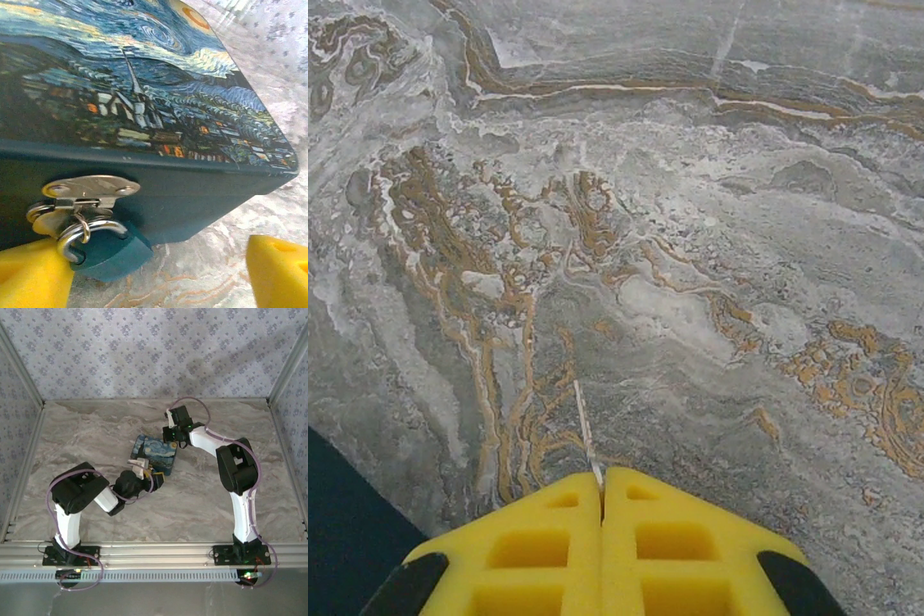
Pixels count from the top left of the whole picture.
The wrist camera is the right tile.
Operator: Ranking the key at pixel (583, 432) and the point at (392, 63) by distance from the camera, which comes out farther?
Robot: the point at (392, 63)
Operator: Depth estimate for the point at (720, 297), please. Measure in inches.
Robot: approx. 5.9 inches
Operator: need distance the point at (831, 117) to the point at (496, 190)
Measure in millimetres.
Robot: approx. 111 millimetres
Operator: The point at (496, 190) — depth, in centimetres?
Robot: approx. 17.2 centimetres
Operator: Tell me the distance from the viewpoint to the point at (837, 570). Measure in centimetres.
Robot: approx. 12.9 centimetres
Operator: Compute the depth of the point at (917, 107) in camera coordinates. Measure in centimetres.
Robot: approx. 15.5 centimetres
